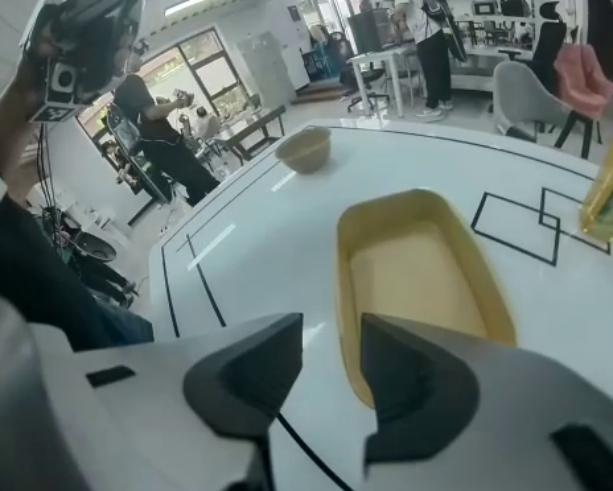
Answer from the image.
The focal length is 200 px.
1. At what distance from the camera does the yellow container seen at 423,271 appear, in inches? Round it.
Roughly 6 inches from the viewpoint.
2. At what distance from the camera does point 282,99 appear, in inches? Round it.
Roughly 157 inches from the viewpoint.
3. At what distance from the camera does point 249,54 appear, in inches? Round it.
Roughly 120 inches from the viewpoint.
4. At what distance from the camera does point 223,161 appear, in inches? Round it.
Roughly 122 inches from the viewpoint.
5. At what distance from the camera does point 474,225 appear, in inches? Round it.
Roughly 7 inches from the viewpoint.
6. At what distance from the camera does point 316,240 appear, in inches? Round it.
Roughly 10 inches from the viewpoint.
